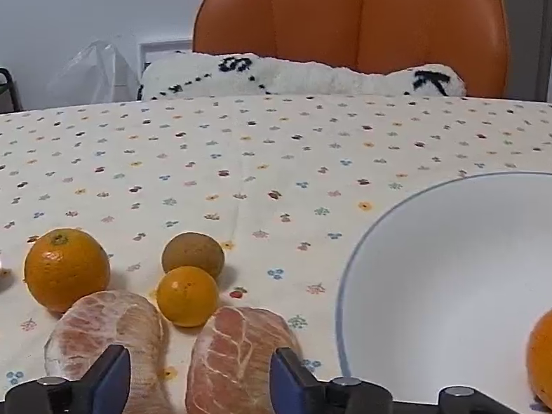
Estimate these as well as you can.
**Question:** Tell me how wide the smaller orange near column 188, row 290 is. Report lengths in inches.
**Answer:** 1.0 inches.

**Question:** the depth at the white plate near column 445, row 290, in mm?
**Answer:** 195 millimetres.

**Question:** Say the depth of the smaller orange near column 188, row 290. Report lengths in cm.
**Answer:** 20.9 centimetres.

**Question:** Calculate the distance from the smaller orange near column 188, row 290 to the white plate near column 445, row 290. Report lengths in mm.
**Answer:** 105 millimetres.

